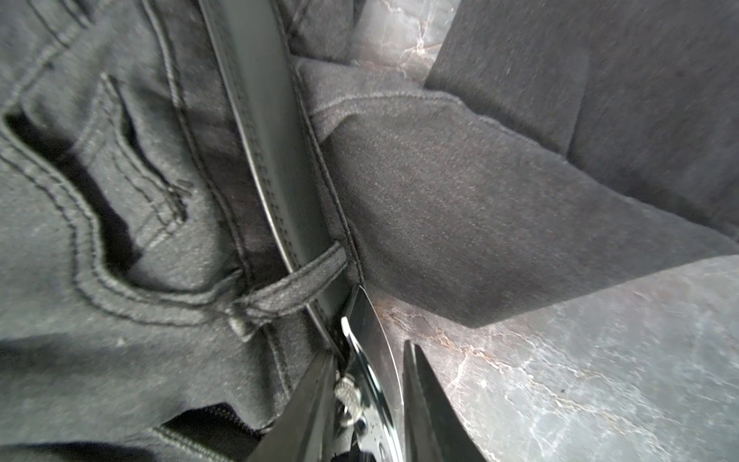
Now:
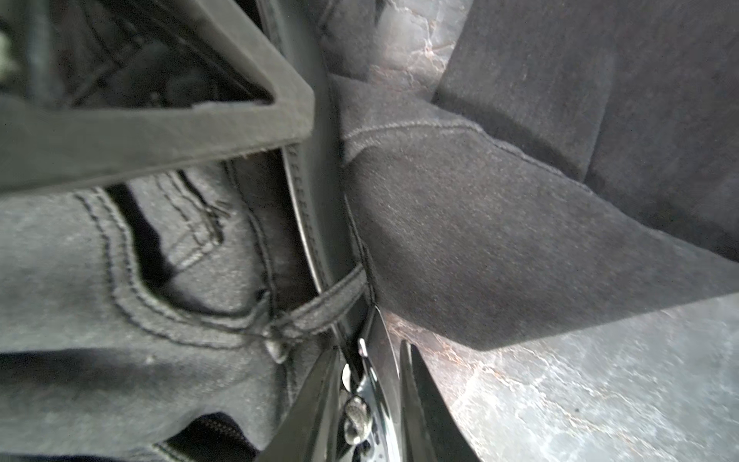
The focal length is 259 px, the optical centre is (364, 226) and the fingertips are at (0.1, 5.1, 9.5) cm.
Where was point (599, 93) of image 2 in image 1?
[576, 87]
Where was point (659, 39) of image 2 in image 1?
[630, 39]
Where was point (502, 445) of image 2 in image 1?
[493, 427]
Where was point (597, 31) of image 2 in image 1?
[574, 31]
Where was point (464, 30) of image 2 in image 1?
[452, 26]
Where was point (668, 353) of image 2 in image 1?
[645, 334]
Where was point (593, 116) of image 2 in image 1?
[571, 108]
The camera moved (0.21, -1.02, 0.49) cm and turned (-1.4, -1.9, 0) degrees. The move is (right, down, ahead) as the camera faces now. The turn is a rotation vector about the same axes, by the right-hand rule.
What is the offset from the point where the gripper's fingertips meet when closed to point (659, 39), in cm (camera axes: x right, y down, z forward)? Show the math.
Match in image 1: (630, 39)
Lens distortion: small, but non-square pixels can throw off triangulation
Depth by eye ≈ 13.1 cm
Right of the camera ≈ 15.0 cm
Down from the camera ≈ -8.9 cm
Offset = (right, down, depth) - fingertips = (15.0, -8.9, 13.1) - (0.1, 5.1, 9.5) = (14.9, -14.0, 3.6) cm
Between the fingers? no
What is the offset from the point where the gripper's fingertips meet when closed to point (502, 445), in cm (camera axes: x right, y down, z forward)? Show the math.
Match in image 1: (493, 427)
Lens distortion: small, but non-square pixels can throw off triangulation
Depth by eye ≈ 15.1 cm
Right of the camera ≈ 8.1 cm
Down from the camera ≈ 11.9 cm
Offset = (right, down, depth) - fingertips = (8.1, 11.9, 15.1) - (0.1, 5.1, 9.5) = (8.0, 6.8, 5.6) cm
Between the fingers? no
